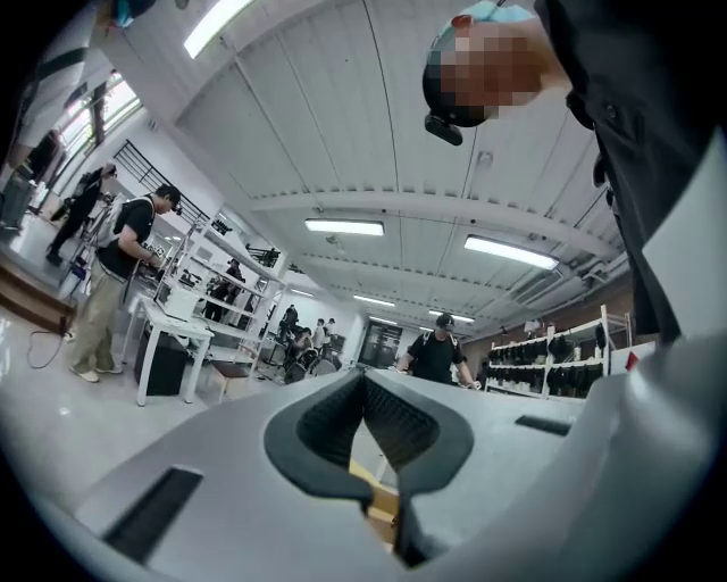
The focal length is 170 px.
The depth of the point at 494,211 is 1.50 metres.
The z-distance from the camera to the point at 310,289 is 5.49 metres.
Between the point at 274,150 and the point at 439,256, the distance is 2.94 metres.
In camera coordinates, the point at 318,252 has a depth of 4.04 metres.
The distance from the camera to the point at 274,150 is 1.68 metres.
